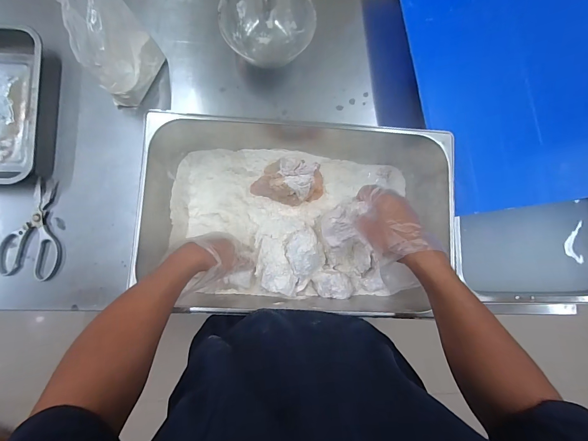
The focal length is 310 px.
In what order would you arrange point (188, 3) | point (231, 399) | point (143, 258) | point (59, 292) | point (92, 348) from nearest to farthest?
point (231, 399)
point (92, 348)
point (143, 258)
point (59, 292)
point (188, 3)

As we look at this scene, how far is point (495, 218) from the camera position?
0.680 m

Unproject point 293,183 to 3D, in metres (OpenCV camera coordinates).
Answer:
(0.000, -0.067, 0.559)

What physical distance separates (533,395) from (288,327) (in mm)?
294

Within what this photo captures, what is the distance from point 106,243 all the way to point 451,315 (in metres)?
0.625

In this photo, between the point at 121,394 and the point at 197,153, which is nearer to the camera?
the point at 121,394

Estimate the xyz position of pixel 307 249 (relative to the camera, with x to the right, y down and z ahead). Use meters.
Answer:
(0.023, 0.052, 0.547)

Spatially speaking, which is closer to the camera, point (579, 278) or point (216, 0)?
point (579, 278)

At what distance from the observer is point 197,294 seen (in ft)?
1.817

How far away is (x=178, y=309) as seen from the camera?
18.57 inches

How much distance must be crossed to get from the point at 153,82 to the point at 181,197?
0.265 m

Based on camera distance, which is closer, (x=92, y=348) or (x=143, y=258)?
(x=92, y=348)

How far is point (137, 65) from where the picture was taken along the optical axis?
1.913ft

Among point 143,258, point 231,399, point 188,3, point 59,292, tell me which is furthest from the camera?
point 188,3

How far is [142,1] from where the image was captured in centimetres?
68.4

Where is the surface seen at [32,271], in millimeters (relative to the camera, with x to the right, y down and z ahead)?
(-505, 99, 598)

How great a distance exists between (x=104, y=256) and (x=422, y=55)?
0.730 meters

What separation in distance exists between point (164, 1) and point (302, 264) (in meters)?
0.657

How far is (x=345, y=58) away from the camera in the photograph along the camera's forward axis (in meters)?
0.702

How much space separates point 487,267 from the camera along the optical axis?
2.232 ft

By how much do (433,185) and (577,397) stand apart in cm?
195.8

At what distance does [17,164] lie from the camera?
24.04 inches

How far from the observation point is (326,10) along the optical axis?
71.1 centimetres
